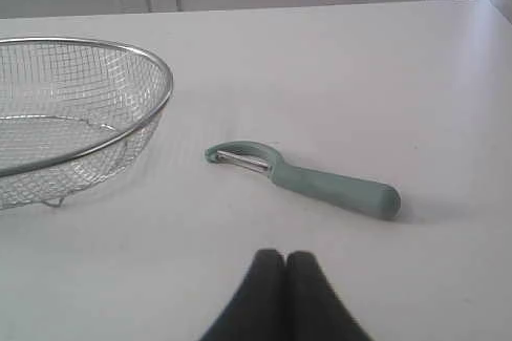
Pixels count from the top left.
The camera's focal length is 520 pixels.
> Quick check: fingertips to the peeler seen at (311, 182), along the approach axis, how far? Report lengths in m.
about 0.244 m
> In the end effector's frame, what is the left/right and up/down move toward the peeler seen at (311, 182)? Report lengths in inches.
0.9 in to the right; 3.1 in down
